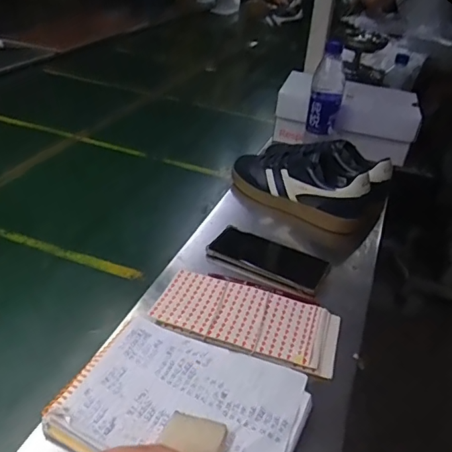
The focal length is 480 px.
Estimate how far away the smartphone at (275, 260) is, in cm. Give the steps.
Edge pixels: (212, 241), (321, 281)
True size across the line of sight ~ 16.2 cm
Size in the image = sqrt((321 - 212)**2 + (281 - 241)**2) = 116 px
Distance = focal length * true size / size in the image = 480 * 16.2 / 116 = 67.0 cm
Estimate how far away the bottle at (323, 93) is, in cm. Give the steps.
Edge pixels: (335, 39), (319, 135)
True size across the line of sight ~ 18.2 cm
Size in the image = sqrt((335 - 319)**2 + (135 - 39)**2) = 97 px
Distance = focal length * true size / size in the image = 480 * 18.2 / 97 = 90.1 cm
